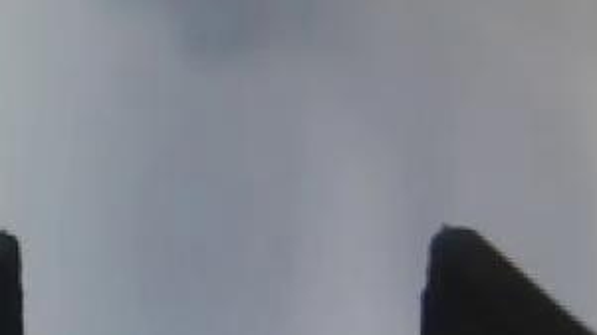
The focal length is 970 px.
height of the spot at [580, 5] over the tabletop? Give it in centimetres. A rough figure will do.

Approx. 0 centimeters.

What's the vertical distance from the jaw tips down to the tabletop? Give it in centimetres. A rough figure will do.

Approx. 18 centimeters.

